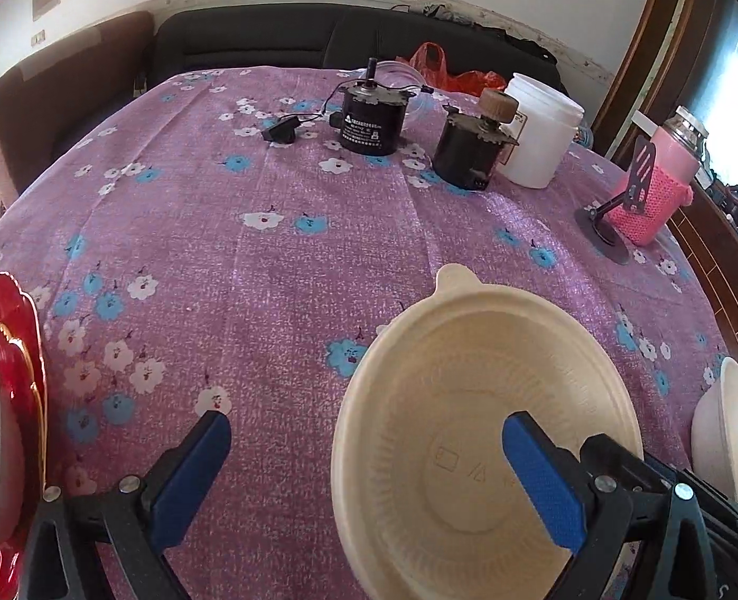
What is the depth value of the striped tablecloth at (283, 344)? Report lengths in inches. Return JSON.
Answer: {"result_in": null}
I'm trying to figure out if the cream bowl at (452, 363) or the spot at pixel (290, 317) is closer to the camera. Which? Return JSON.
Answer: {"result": "cream bowl at (452, 363)"}
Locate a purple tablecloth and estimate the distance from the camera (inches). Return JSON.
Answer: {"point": [272, 279], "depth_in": 7.0}
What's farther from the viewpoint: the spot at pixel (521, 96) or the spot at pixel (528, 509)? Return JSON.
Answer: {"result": "spot at pixel (521, 96)"}
